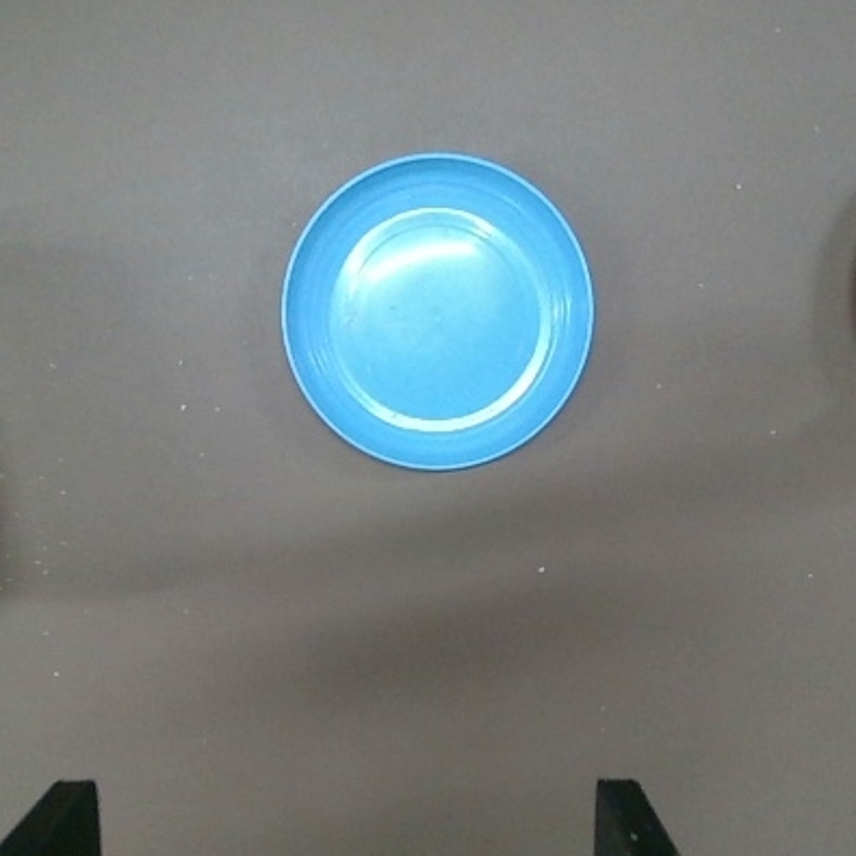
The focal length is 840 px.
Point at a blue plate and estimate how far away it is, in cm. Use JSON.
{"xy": [436, 302], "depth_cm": 55.2}
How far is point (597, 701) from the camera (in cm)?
60.9
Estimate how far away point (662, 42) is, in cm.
53.3
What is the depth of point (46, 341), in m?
0.559
